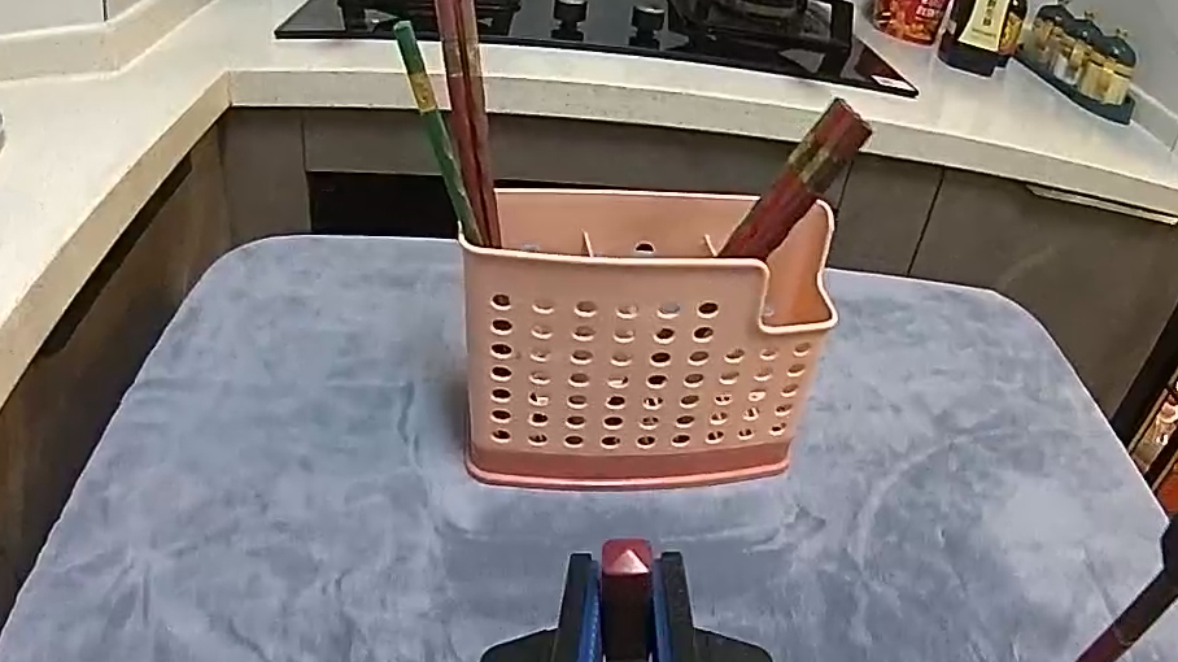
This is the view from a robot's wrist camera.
Toward which side of the frame must the pink utensil basket located at (625,353) be moved to get to the grey cloth located at (280,570)? Say left or right.
left
The pink utensil basket located at (625,353) wider than 4 inches? (yes/no)
Yes.
The pink utensil basket located at (625,353) doesn't move. Which direction in the frame, up or down, does the grey cloth located at (280,570) have to travel to reach it?
up
